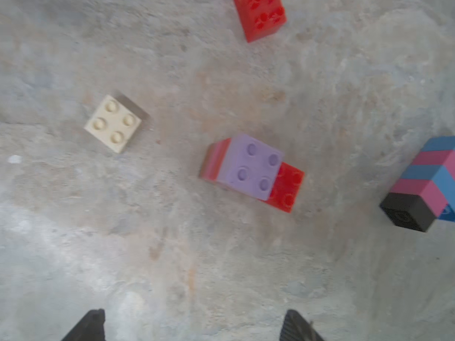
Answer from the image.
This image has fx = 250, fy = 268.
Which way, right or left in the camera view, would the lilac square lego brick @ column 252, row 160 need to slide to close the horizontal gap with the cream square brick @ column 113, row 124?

Left.

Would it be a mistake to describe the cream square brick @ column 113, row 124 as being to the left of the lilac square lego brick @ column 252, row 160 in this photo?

No.

